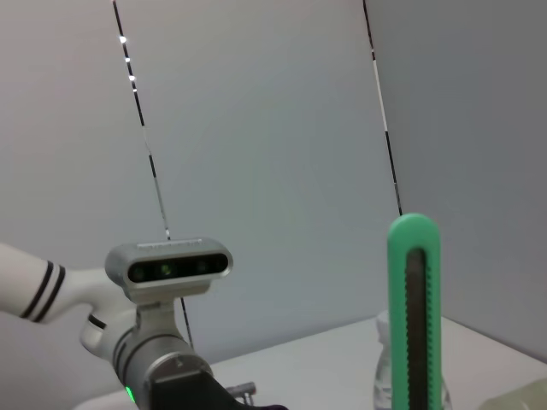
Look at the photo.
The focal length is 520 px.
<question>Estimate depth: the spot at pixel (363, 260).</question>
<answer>36.2 in.</answer>
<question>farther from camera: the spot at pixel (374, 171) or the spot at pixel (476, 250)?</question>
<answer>The spot at pixel (374, 171).</answer>
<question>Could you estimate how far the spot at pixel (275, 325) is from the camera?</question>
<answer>35.2 in.</answer>
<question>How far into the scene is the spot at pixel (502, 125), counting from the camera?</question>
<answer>25.0 in.</answer>
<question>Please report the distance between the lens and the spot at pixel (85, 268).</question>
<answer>32.2 in.</answer>
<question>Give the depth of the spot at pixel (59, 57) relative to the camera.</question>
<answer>30.8 in.</answer>
